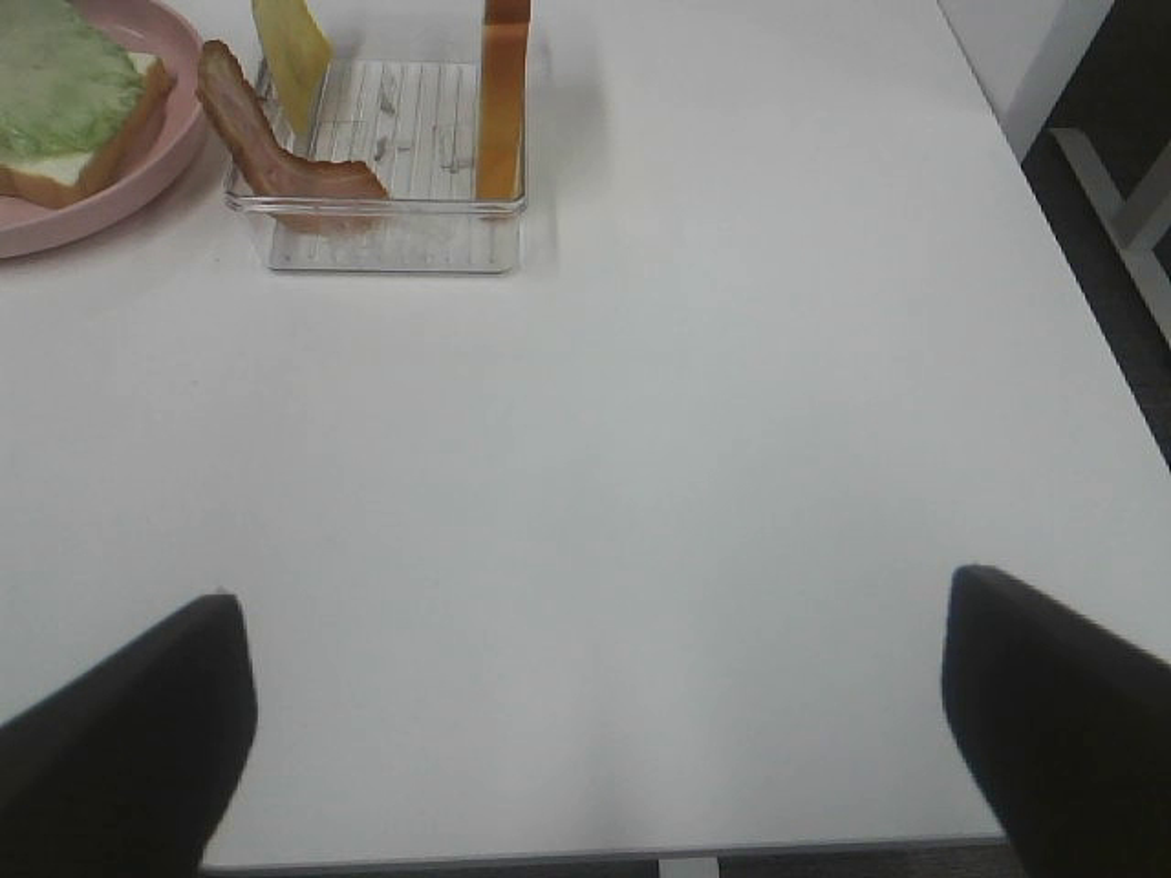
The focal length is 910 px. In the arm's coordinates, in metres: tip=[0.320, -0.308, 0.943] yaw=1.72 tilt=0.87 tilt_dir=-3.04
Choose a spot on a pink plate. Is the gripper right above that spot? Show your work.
Pink plate: at (50, 227)
Spot straight below the gripper: (531, 810)
Gap right in the image: about -0.222 m
Gap up in the image: about 0.243 m
Image right, in the arm's axes = (cos(yaw), sin(yaw)) = (cos(1.72), sin(1.72)) = (-0.149, 0.989)
Image up, in the arm's axes = (-sin(yaw), cos(yaw)) = (-0.989, -0.149)
Move = gap right * image right + gap up * image up = -0.222 * (-0.149, 0.989) + 0.243 * (-0.989, -0.149) = (-0.207, -0.256) m
Goal = tip + move = (0.320, -0.308) + (-0.207, -0.256) = (0.113, -0.564) m
Length of the move = sqrt((-0.207)^2 + (-0.256)^2) = 0.329 m
Lined up (within 0.02 m)? 0.329 >= 0.02, so no
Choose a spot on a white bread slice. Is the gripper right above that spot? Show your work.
White bread slice: at (59, 182)
Spot straight below the gripper: (531, 810)
Gap right in the image: about -0.226 m
Gap up in the image: about 0.272 m
Image right, in the arm's axes = (cos(yaw), sin(yaw)) = (cos(1.72), sin(1.72)) = (-0.149, 0.989)
Image up, in the arm's axes = (-sin(yaw), cos(yaw)) = (-0.989, -0.149)
Move = gap right * image right + gap up * image up = -0.226 * (-0.149, 0.989) + 0.272 * (-0.989, -0.149) = (-0.235, -0.264) m
Goal = tip + move = (0.320, -0.308) + (-0.235, -0.264) = (0.085, -0.572) m
Length of the move = sqrt((-0.235)^2 + (-0.264)^2) = 0.353 m
Lined up (within 0.02 m)? 0.353 >= 0.02, so no
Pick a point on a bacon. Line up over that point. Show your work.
Bacon: at (275, 172)
Spot straight below the gripper: (531, 810)
Gap right in the image: about -0.126 m
Gap up in the image: about 0.274 m
Image right, in the arm's axes = (cos(yaw), sin(yaw)) = (cos(1.72), sin(1.72)) = (-0.149, 0.989)
Image up, in the arm's axes = (-sin(yaw), cos(yaw)) = (-0.989, -0.149)
Move = gap right * image right + gap up * image up = -0.126 * (-0.149, 0.989) + 0.274 * (-0.989, -0.149) = (-0.252, -0.165) m
Goal = tip + move = (0.320, -0.308) + (-0.252, -0.165) = (0.068, -0.473) m
Length of the move = sqrt((-0.252)^2 + (-0.165)^2) = 0.301 m
Lined up already (within 0.02 m)? 0.301 >= 0.02, so no
